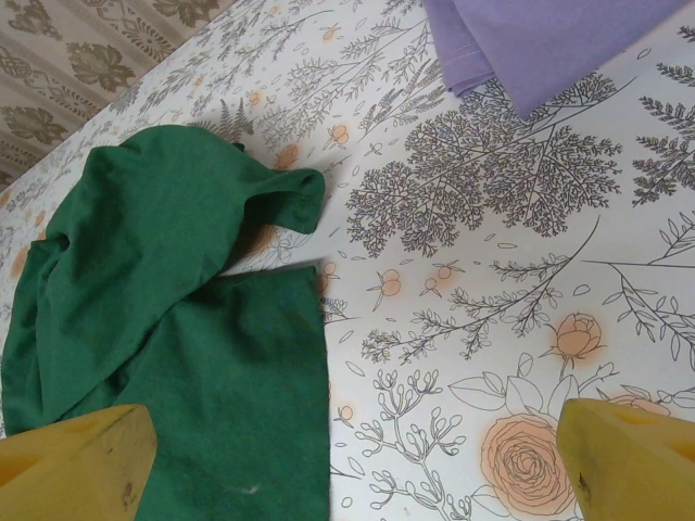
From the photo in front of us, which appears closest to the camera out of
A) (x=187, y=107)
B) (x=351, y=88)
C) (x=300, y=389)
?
(x=300, y=389)

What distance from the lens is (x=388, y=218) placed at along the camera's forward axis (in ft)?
0.806

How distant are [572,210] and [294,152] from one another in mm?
189

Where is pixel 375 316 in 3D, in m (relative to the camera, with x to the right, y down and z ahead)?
(0.013, 0.030, 0.230)

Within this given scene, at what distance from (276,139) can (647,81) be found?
231mm

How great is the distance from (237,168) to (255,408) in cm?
13.9

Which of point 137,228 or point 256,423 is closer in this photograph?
point 256,423

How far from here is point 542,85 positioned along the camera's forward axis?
0.202 metres

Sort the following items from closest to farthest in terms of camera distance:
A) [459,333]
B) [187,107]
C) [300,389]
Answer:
[459,333] → [300,389] → [187,107]

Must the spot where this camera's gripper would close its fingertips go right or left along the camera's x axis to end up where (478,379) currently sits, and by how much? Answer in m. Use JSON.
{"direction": "right", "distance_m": 0.057}

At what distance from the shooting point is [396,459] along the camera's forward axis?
0.200 metres

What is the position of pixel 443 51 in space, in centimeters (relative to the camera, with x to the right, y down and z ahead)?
(5.5, -12.4, 25.1)

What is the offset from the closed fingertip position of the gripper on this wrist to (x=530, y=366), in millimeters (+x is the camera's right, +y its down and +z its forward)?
(77, 11, 90)

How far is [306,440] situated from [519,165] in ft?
0.587

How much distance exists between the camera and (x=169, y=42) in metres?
0.484

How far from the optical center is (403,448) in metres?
0.200

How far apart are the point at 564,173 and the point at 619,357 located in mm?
88

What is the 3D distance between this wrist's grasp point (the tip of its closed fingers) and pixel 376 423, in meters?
0.127

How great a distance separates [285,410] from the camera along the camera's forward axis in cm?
22.9

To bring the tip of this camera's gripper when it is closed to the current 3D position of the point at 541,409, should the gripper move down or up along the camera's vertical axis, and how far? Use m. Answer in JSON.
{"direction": "down", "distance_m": 0.027}

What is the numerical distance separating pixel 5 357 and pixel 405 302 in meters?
0.317

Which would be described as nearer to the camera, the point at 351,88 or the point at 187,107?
the point at 351,88

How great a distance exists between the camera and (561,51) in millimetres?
197

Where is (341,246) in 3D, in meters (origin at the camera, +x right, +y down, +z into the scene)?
(-0.006, -0.008, 0.257)

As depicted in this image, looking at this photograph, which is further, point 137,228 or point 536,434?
point 137,228

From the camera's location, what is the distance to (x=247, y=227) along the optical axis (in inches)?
12.02

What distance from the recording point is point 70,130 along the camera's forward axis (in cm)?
56.6
